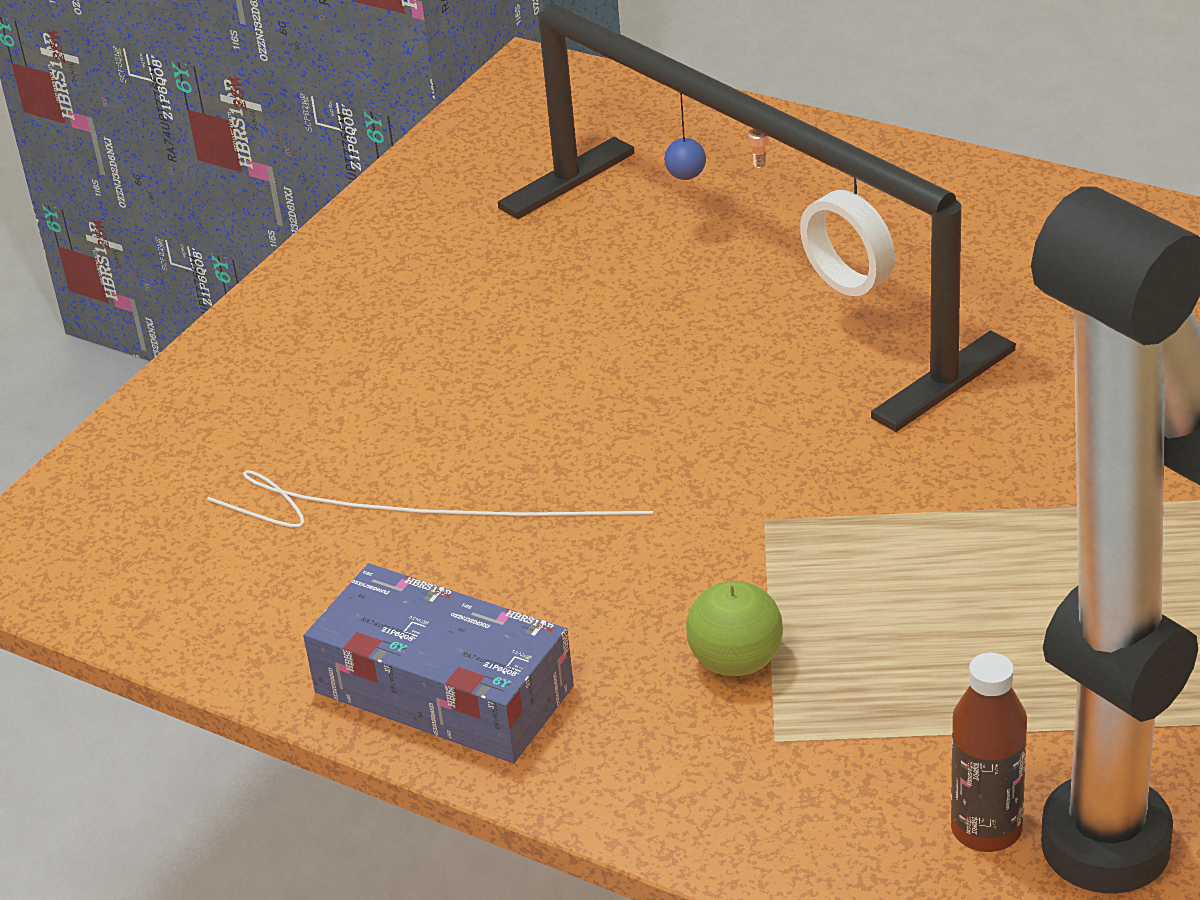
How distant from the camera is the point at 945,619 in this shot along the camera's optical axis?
6.676 feet

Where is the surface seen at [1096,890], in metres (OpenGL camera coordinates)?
(0.352, -0.313, -1.801)

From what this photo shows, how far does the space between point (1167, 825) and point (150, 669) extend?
81.5cm

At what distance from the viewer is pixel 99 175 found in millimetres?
3621

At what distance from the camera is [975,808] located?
1819 mm

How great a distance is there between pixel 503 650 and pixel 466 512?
0.251 metres

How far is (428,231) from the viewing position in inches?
99.49

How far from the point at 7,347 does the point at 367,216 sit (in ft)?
4.885

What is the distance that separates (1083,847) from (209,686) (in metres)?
0.706

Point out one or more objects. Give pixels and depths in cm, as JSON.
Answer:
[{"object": "box", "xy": [440, 661], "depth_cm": 195.0}, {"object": "bolt", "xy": [758, 147], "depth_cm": 230.0}]

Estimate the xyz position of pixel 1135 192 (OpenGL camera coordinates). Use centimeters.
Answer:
(52.5, 25.2, -248.7)

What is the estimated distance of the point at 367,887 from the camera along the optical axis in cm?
297.9

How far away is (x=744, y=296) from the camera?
7.878 ft

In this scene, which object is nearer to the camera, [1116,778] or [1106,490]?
[1106,490]

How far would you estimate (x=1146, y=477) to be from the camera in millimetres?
1575

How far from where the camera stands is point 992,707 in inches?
69.51

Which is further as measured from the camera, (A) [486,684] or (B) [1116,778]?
(A) [486,684]

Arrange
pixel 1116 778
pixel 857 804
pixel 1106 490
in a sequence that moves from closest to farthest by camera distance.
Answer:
pixel 1106 490, pixel 1116 778, pixel 857 804
